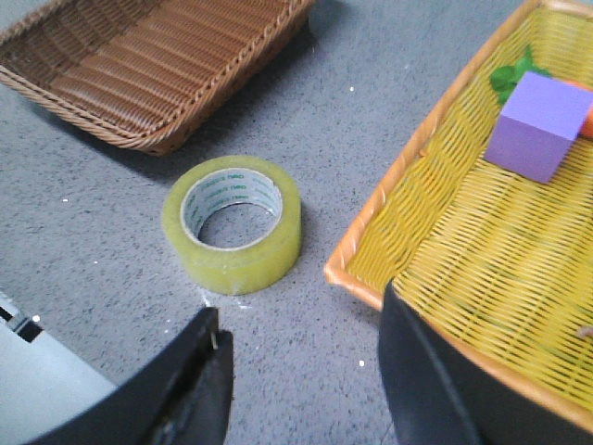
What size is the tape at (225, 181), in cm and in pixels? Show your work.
Real size ≈ 11.6 cm
Edge pixels: (231, 156), (231, 294)
Size in pixels = 294 − 156 = 138 px
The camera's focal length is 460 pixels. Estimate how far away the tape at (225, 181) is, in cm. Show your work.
Depth = focal length × real size / size in pixels = 460 × 11.6 / 138 = 38.7 cm
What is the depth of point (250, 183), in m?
0.394
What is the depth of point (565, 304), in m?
0.345
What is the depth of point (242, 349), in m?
0.345
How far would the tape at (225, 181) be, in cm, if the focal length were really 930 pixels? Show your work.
Depth = focal length × real size / size in pixels = 930 × 11.6 / 138 = 78.2 cm
